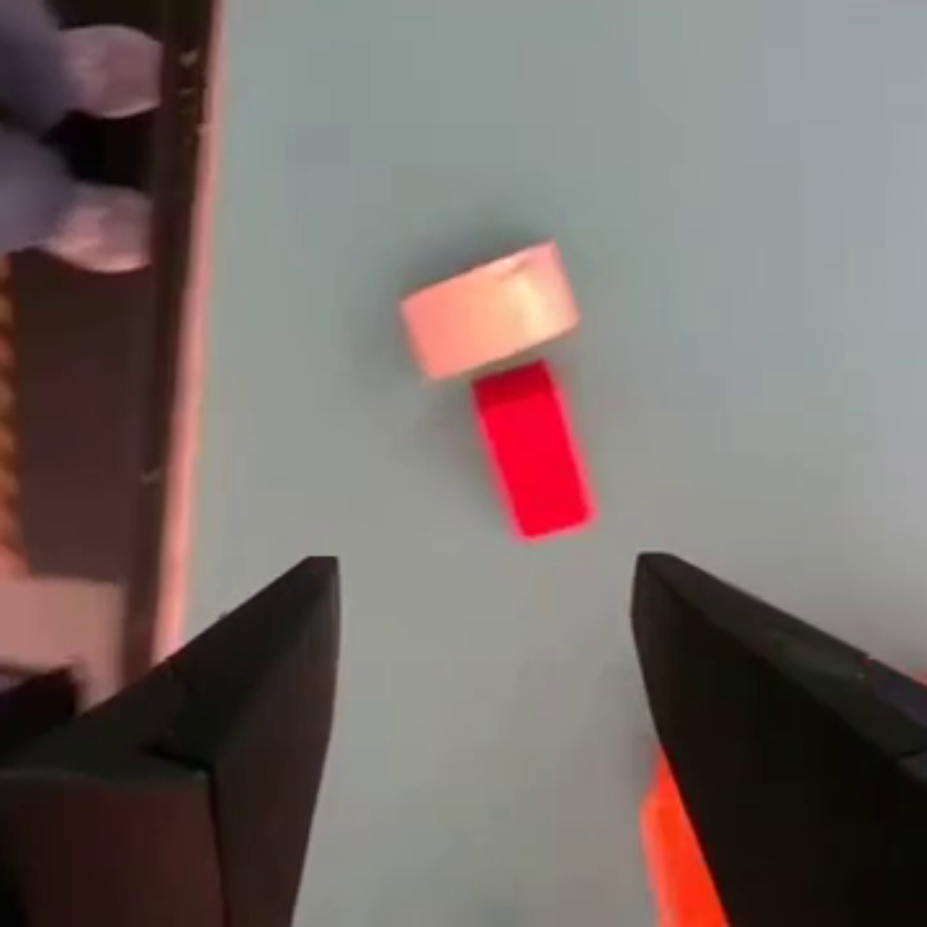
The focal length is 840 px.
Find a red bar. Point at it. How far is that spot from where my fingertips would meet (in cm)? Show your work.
Where the fingertips would meet: at (510, 602), depth ≈ 10.9 cm
Red bar: at (529, 446), depth ≈ 30.4 cm
Forward = object depth - fingertip depth = 30.4 - 10.9 = 19.5 cm
Right of the fingertips ≈ 2.6 cm
Down from the fingertips ≈ -2.3 cm
Straight-line distance = √(forward² + right² + down²) = √(19.5² + 2.6² + (-2.3)²) = 19.8 cm
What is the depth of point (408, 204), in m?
0.301
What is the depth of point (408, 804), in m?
0.350
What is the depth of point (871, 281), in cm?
29.3
